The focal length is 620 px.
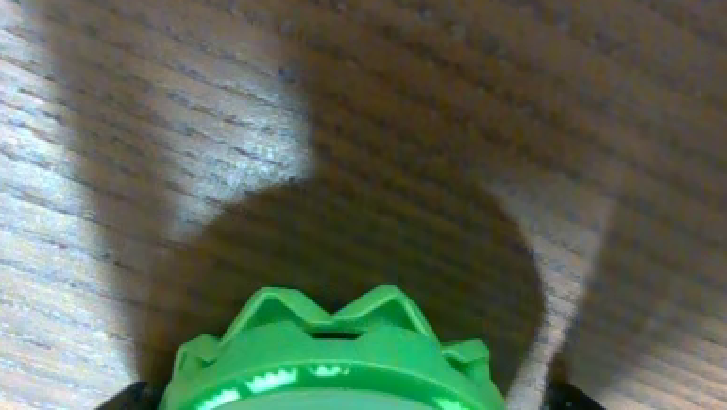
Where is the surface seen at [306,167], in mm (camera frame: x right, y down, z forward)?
(-7, -5, 74)

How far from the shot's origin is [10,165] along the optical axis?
0.239 feet

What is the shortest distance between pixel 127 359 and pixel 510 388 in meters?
0.06

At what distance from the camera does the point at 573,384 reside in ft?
0.31

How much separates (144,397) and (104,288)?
0.058 feet

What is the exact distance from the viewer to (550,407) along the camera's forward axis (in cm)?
9.0

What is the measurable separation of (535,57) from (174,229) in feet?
0.16

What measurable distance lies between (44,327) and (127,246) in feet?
0.07

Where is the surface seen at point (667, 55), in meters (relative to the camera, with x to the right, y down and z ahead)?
(0.033, -0.016, 0.067)

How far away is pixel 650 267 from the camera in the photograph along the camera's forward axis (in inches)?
3.26

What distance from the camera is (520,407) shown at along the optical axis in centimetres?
9.8

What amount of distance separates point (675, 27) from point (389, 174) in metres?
0.04

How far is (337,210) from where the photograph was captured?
77 millimetres

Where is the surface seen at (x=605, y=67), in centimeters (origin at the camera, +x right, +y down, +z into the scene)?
(2.6, -1.5, 6.8)

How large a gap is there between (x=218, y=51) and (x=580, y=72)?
40 millimetres

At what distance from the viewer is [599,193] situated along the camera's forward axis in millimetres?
77

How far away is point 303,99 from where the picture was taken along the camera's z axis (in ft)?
0.23

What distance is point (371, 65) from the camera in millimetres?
67
